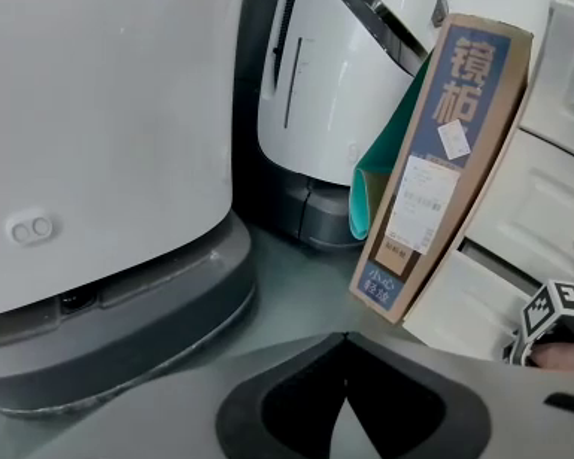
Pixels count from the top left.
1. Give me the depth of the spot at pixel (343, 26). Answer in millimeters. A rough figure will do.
I'd say 404 millimeters.
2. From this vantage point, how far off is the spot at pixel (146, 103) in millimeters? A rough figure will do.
Roughly 212 millimeters from the viewpoint.
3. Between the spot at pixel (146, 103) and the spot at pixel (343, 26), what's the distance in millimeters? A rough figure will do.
approx 470 millimeters
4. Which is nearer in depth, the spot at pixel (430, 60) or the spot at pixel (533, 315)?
The nearer one is the spot at pixel (533, 315).
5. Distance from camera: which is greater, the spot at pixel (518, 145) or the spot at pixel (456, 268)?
The more distant is the spot at pixel (456, 268).
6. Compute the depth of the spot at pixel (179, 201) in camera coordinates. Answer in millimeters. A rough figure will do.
The depth is 305 millimeters.
